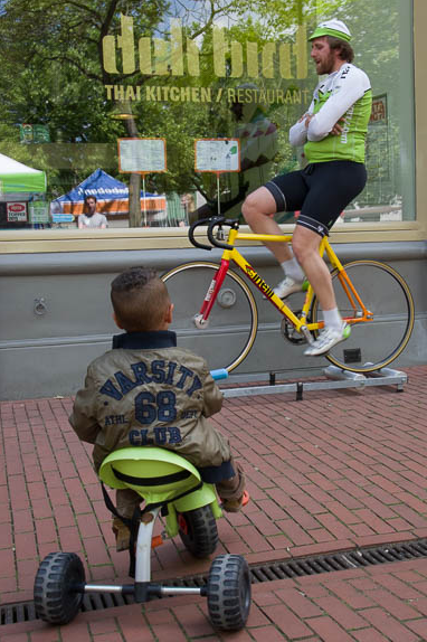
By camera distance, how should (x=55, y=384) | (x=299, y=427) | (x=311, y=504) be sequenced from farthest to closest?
(x=55, y=384) → (x=299, y=427) → (x=311, y=504)

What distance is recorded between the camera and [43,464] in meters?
4.29

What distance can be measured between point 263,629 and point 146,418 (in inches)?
31.3

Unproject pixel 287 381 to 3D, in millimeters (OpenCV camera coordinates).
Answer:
(584, 478, 6175)

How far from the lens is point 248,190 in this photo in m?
6.78

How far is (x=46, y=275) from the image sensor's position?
5.83 meters

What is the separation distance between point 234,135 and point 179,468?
4670mm

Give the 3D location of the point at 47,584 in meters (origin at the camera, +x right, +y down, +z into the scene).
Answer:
(-0.53, 0.84, 2.51)

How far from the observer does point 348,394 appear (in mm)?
5778

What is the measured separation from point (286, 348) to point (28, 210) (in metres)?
2.32

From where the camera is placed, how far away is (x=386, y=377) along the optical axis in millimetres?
5764

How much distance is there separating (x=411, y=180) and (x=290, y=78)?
1.40 meters

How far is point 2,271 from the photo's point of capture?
18.7ft

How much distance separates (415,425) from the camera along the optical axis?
4902mm

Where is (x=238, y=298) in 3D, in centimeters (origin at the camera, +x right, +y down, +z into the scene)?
(19, -18, 602)

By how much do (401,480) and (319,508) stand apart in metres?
0.57

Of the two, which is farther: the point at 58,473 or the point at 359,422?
the point at 359,422

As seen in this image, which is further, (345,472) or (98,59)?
(98,59)

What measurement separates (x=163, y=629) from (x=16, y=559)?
0.83m

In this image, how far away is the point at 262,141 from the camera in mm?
6891

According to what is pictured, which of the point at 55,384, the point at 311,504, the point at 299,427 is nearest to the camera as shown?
the point at 311,504

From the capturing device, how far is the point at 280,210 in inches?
215

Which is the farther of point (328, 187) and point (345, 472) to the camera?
point (328, 187)
